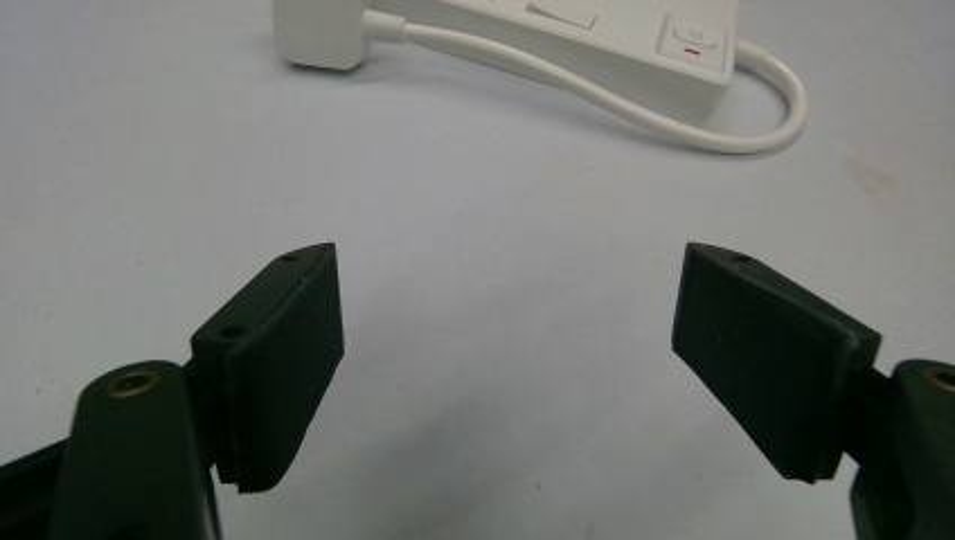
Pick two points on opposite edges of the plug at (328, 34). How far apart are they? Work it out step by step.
Real size ≈ 3.6 cm
Edges: (275, 34), (363, 34)
Apparent size = 363 - 275 = 88 px
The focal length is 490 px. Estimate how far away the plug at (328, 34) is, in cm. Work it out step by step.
Depth = focal length · real size / apparent size = 490 · 3.6 / 88 = 20.0 cm
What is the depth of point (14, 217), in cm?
15.5
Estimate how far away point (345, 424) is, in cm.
12.9
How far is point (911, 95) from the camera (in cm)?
24.9
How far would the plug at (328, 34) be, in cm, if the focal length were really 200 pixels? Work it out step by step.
Depth = focal length · real size / apparent size = 200 · 3.6 / 88 = 8.2 cm
